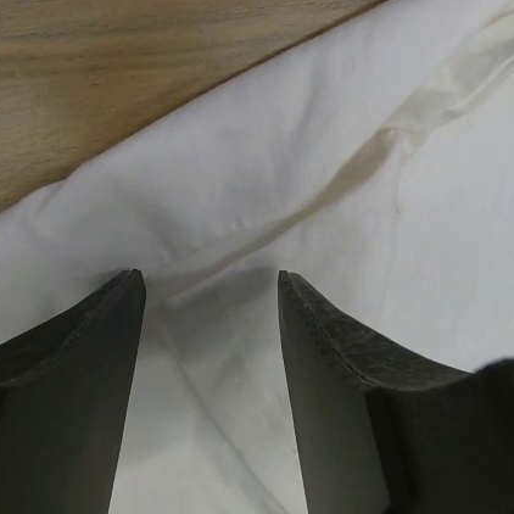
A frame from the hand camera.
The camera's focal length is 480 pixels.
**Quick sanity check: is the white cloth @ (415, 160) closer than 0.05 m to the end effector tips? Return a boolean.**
false

